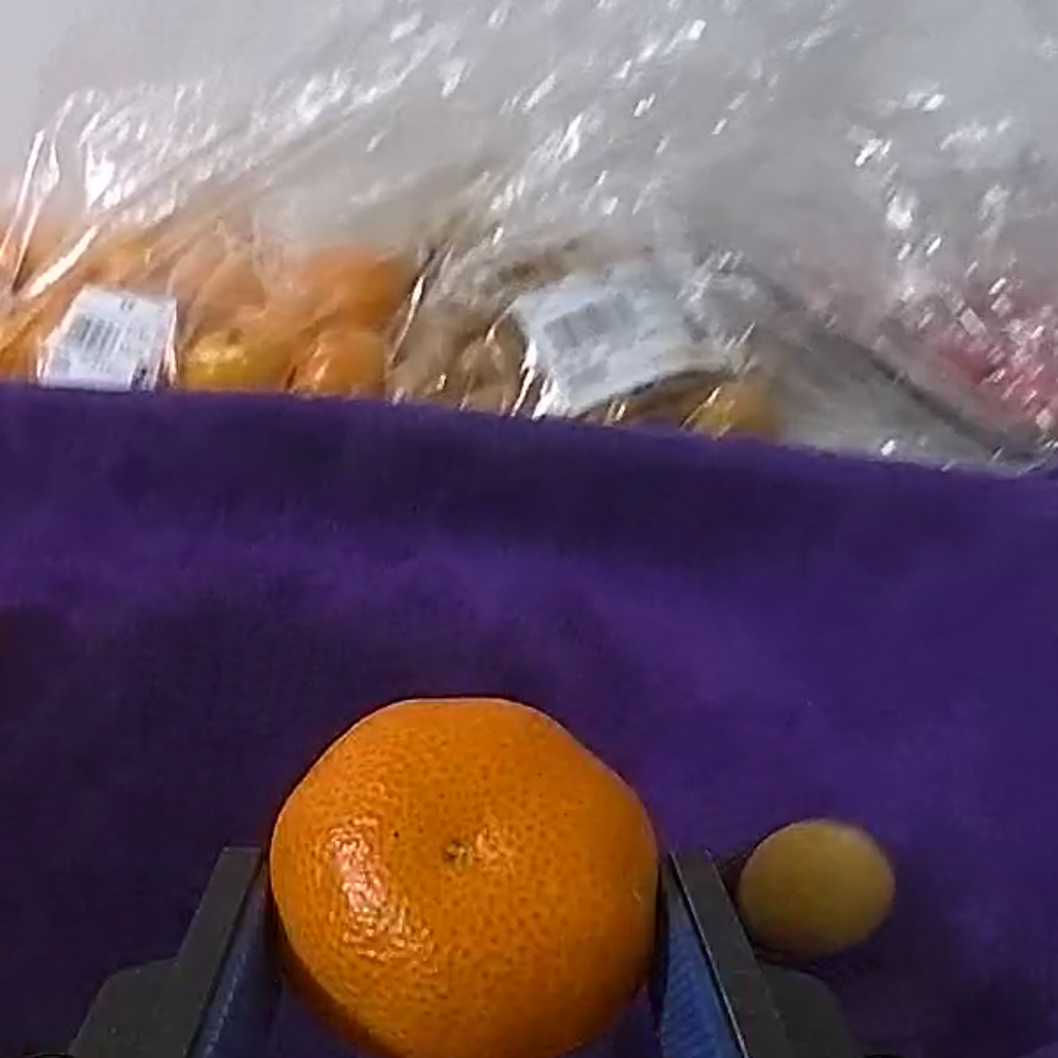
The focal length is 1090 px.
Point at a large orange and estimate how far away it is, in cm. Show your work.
Pixel: (459, 863)
Edge pixels: (317, 761), (611, 1018)
Size in the image = √((611 - 317)² + (1018 - 761)²) = 390 px
Actual size ≈ 4.0 cm
Distance = focal length × actual size / size in the image = 1090 × 4.0 / 390 = 11.2 cm
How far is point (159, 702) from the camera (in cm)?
23.4
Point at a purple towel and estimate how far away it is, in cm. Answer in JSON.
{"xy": [997, 670], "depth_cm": 20.3}
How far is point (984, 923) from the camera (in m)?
0.169
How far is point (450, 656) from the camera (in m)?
0.235
